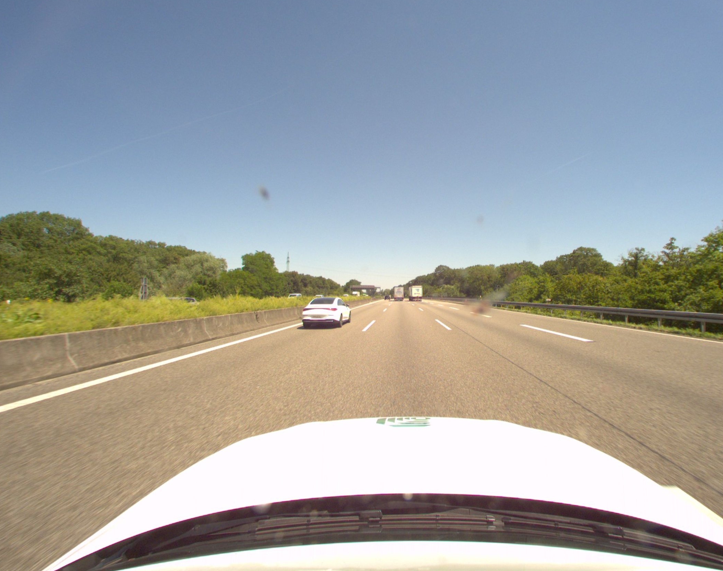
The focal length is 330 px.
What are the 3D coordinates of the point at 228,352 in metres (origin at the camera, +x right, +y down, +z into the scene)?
(-3.61, 1.84, 9.71)

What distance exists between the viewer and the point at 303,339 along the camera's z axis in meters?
12.2

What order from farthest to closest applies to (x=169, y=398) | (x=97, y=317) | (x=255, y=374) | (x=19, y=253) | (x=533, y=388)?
(x=19, y=253)
(x=97, y=317)
(x=255, y=374)
(x=169, y=398)
(x=533, y=388)

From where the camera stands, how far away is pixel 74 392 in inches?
242

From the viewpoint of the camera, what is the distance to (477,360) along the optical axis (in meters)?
7.29

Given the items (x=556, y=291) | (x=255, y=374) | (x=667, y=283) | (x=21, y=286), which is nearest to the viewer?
(x=255, y=374)

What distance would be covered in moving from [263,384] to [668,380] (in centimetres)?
691

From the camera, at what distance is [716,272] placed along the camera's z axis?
12.9 metres

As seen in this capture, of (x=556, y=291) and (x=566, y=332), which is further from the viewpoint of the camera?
(x=556, y=291)

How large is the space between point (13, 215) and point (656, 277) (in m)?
111

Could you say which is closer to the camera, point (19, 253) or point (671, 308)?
point (671, 308)

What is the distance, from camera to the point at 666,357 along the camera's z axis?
6821mm

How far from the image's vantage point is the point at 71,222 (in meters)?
86.4

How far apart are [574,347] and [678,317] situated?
6672 mm

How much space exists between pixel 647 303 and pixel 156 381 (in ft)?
66.9

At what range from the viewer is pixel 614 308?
15.0 metres

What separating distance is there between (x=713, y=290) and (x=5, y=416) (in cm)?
2007

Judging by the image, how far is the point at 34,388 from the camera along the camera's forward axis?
21.2 feet

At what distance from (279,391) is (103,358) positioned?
544 cm

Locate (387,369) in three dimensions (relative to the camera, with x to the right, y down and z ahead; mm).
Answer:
(559, 1697, 6747)

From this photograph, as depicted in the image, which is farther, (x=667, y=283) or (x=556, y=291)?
(x=556, y=291)

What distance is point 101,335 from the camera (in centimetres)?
868

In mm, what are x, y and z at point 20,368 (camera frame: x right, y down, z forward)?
(-6198, 1516, 6896)
